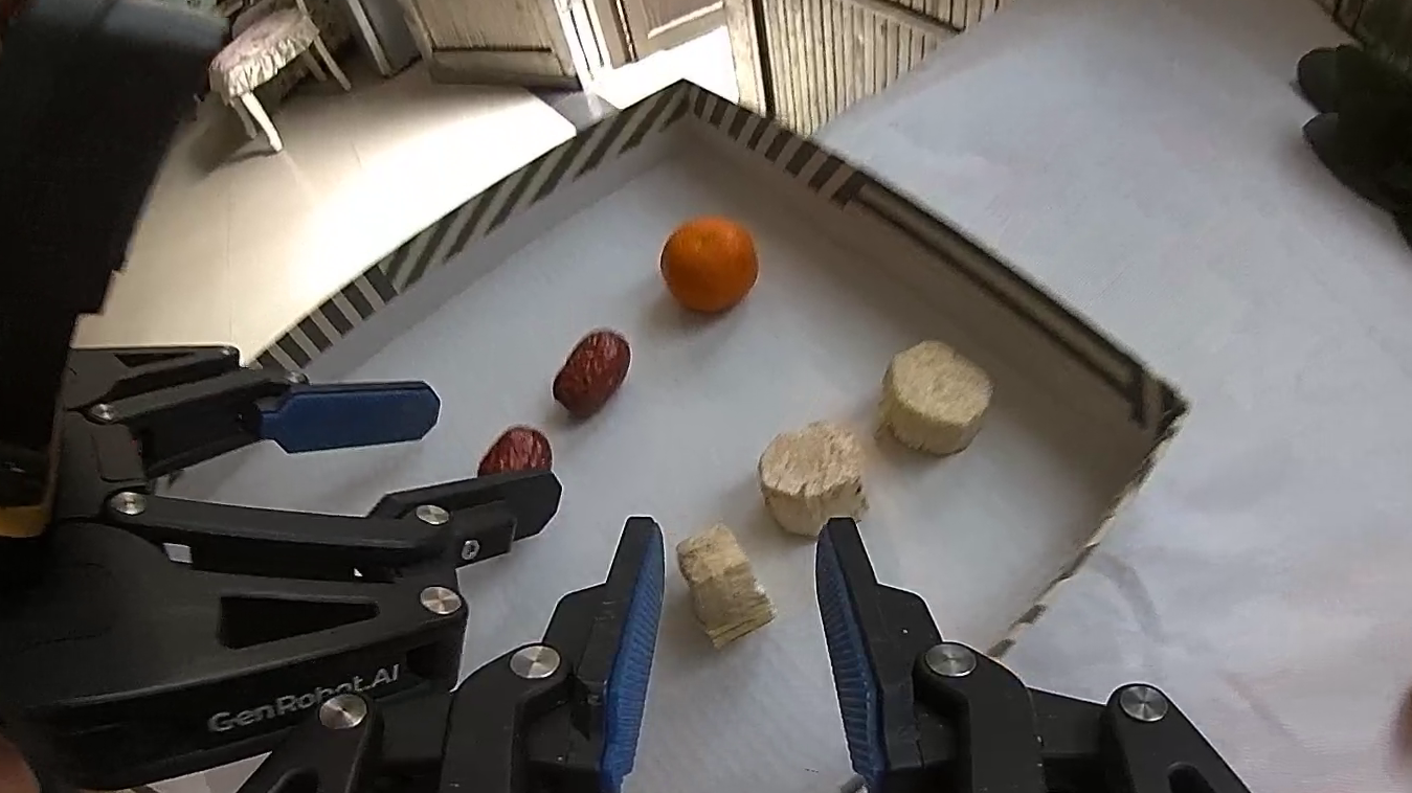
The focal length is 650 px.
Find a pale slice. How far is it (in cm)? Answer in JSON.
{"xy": [813, 466], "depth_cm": 16.2}
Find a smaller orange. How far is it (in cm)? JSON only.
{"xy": [709, 263], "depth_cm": 20.3}
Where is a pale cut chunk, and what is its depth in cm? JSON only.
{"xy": [725, 593], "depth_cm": 14.4}
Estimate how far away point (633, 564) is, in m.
0.101
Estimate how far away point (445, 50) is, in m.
1.947
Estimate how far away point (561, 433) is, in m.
0.201
